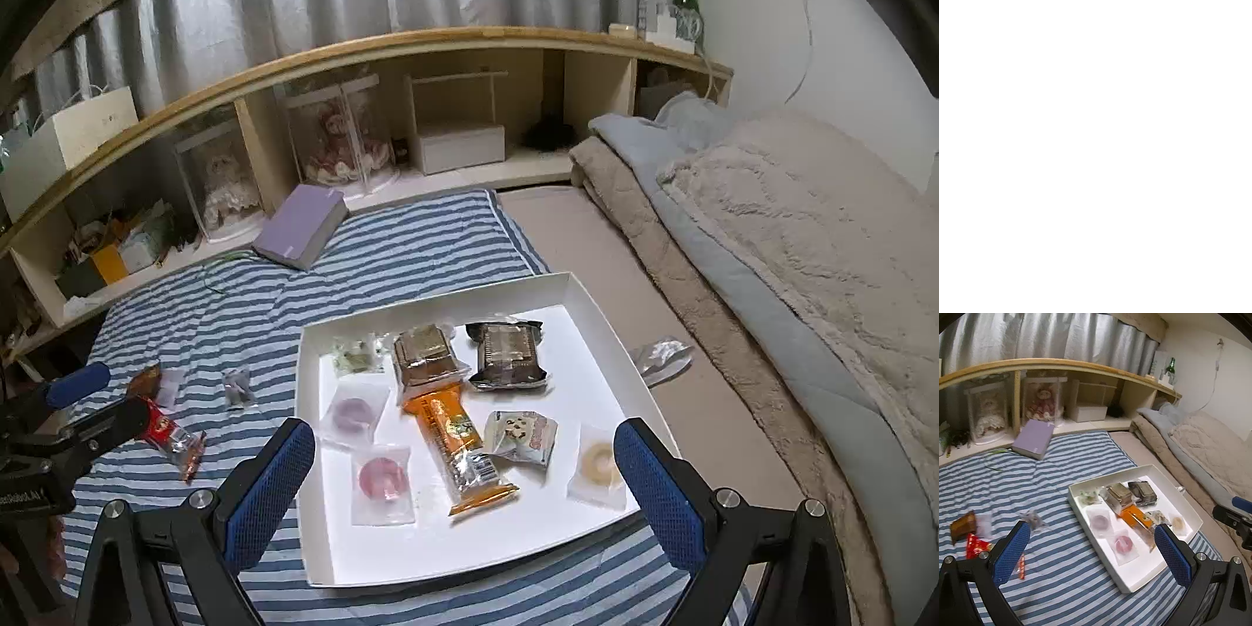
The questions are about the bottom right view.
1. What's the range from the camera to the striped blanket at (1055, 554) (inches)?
9.9
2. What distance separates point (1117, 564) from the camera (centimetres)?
26.2
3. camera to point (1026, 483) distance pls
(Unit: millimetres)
353
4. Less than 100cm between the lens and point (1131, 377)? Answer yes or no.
yes
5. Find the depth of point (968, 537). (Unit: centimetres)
18.9
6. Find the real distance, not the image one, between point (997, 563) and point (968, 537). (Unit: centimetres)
25.0
